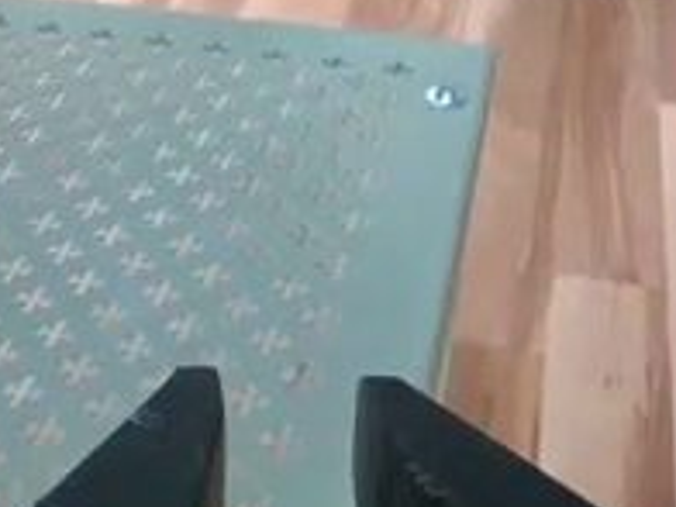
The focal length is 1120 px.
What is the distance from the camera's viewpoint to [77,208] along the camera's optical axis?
0.24m

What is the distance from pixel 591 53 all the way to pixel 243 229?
16.57 inches

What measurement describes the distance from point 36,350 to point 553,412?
0.814 feet

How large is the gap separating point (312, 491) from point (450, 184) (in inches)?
3.62

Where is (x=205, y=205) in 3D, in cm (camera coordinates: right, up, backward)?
(-3.0, 1.1, -24.4)

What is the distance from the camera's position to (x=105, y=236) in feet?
0.77

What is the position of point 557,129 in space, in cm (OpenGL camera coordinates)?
(10.3, 6.0, -55.8)

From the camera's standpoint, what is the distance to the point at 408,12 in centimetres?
65.0

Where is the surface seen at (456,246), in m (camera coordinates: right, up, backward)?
(0.024, 0.001, -0.238)

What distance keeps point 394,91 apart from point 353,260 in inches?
2.62

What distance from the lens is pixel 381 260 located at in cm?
23.2

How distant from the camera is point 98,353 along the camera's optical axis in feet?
0.68

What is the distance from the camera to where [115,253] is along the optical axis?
9.01 inches

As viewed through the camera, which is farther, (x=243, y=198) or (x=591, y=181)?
(x=591, y=181)

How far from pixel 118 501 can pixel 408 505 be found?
2.3 centimetres

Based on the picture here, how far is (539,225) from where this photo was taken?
1.627 ft

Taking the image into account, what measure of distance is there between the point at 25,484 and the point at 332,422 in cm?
5.4

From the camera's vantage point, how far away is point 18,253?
22.7 centimetres

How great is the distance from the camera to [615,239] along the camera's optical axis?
49.2 cm
